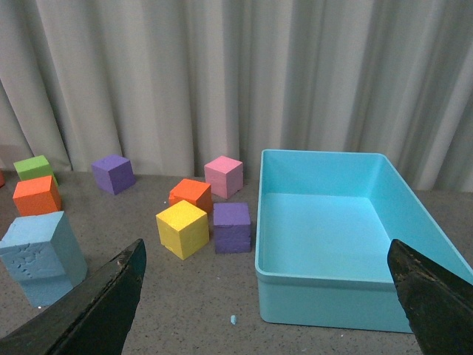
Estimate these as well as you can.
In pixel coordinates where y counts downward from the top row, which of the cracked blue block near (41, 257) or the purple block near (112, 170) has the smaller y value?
The purple block.
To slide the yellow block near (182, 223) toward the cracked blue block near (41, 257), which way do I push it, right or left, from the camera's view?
Left.
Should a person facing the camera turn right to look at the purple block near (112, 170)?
Yes.
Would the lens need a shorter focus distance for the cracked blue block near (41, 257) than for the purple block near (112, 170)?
Yes.
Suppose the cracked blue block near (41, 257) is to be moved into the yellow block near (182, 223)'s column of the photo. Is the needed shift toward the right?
Yes.
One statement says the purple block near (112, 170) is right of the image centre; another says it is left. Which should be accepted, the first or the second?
The second.
